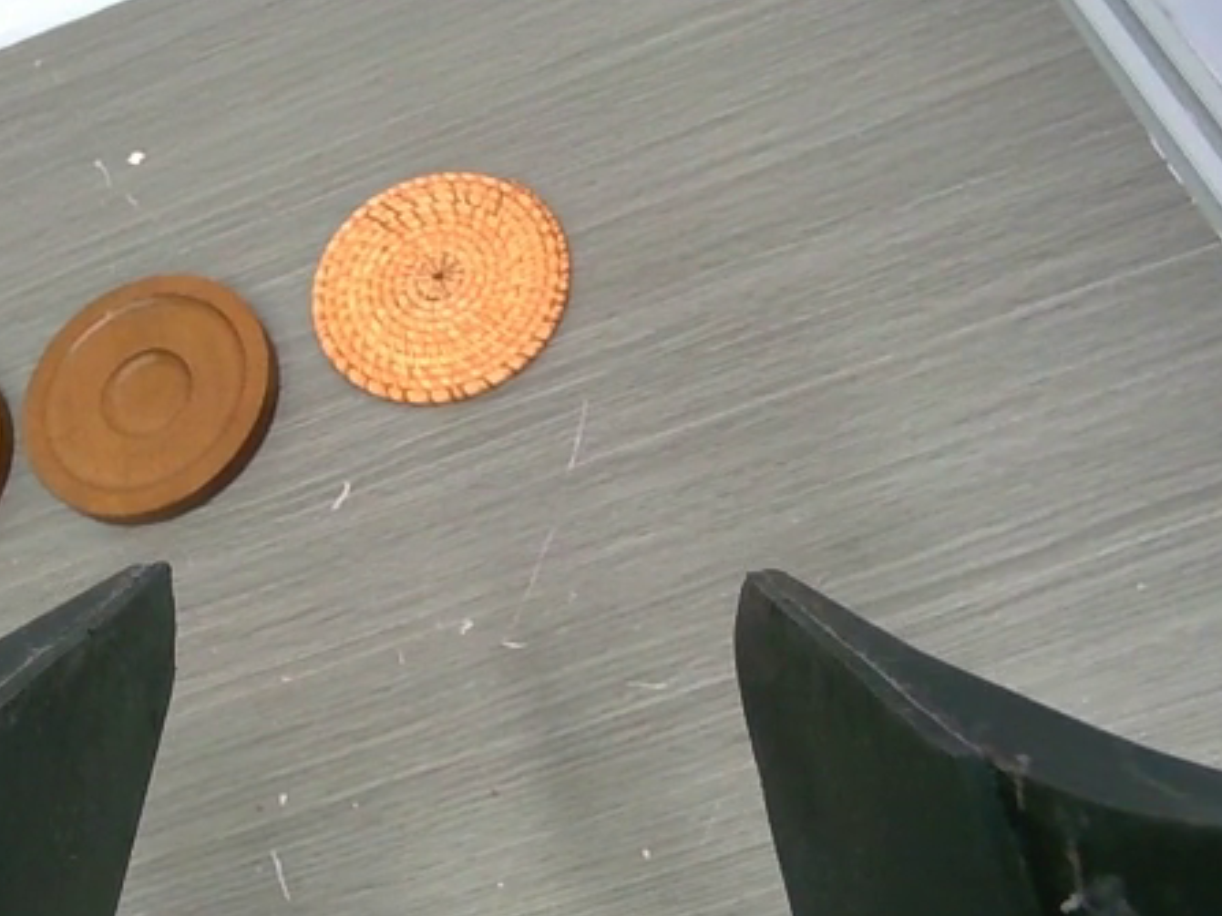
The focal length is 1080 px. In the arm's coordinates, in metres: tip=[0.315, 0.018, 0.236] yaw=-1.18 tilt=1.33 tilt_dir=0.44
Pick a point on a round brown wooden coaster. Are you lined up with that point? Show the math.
Round brown wooden coaster: at (148, 397)
Spot straight below the gripper: (619, 812)
Error right in the picture ≈ -0.180 m
Error up in the picture ≈ 0.167 m
Picture right, in the arm's axes = (cos(yaw), sin(yaw)) = (cos(-1.18), sin(-1.18)) = (0.381, -0.925)
Picture up, in the arm's axes = (-sin(yaw), cos(yaw)) = (0.925, 0.381)
Move = error right × picture right + error up × picture up = -0.180 × (0.381, -0.925) + 0.167 × (0.925, 0.381) = (0.086, 0.230) m
New position = tip + move = (0.315, 0.018) + (0.086, 0.230) = (0.401, 0.248) m
Distance to move = √(0.086² + 0.230²) = 0.246 m
Lined up (within 0.02 m)? 0.246 ≥ 0.02, so no
